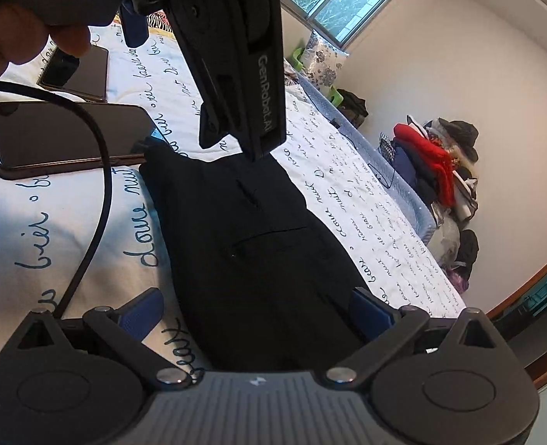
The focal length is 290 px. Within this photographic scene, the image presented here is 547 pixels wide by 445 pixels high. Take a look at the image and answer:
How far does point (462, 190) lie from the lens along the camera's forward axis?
6.388 feet

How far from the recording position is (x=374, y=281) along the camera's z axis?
1.088 feet

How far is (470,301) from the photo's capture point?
2.163 meters

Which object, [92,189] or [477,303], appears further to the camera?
[477,303]

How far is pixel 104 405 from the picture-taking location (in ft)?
0.132

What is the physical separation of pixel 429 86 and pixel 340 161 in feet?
8.753

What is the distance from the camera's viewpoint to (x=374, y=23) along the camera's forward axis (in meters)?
2.440

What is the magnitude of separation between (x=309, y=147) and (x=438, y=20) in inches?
131.40

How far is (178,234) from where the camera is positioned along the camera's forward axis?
0.186 metres

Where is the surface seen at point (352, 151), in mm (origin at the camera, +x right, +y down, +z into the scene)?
(246, -220, 861)

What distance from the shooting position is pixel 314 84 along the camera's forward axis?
2.406 meters

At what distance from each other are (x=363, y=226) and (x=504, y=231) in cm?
249.4

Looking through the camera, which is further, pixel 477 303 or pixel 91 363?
pixel 477 303

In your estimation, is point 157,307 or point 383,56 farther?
point 383,56

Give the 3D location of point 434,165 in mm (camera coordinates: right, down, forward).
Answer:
(1168, -407, 1828)

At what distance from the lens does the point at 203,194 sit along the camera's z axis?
0.744 feet

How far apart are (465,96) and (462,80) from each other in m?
0.191
